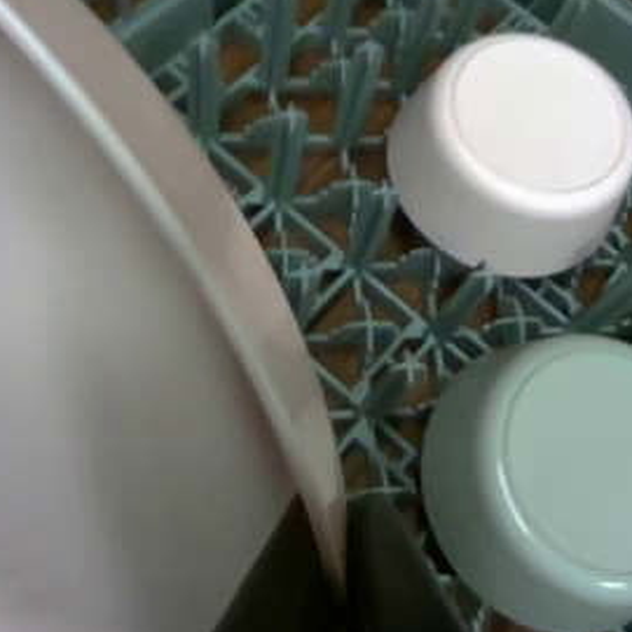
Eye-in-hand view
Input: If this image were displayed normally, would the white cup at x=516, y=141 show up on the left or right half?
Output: Right
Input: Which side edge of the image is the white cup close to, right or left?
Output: Right
